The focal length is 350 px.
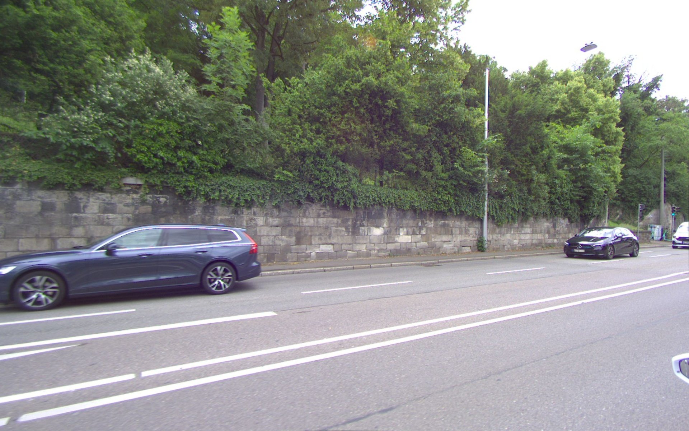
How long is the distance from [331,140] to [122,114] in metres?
6.39

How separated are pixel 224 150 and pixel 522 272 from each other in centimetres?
985

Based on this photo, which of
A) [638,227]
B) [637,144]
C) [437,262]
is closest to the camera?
[437,262]

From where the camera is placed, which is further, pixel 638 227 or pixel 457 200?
pixel 638 227

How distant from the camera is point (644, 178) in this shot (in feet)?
111

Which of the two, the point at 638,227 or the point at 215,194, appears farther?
the point at 638,227

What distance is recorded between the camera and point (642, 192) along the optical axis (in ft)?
113

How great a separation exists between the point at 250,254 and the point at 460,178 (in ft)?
39.7

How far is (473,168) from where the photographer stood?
16.8 metres

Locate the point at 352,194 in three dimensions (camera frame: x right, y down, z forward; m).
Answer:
(0.20, -0.87, 13.46)

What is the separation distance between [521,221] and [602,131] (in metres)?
15.3

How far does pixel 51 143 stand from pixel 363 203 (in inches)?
380

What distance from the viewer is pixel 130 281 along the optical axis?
651cm

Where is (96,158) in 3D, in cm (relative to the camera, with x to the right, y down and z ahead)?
(-669, -154, 943)

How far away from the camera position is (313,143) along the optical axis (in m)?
12.3

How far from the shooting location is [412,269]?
425 inches

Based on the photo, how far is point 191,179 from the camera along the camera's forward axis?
34.3 ft

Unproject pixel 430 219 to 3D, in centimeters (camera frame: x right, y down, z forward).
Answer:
(374, 9, 1595)

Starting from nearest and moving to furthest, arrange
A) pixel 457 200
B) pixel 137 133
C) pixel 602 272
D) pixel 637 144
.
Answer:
pixel 137 133 < pixel 602 272 < pixel 457 200 < pixel 637 144

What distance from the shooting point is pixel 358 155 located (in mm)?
14058

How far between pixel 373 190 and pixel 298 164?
10.7 feet

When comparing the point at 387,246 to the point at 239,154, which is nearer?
the point at 239,154

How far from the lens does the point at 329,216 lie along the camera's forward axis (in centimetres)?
1312
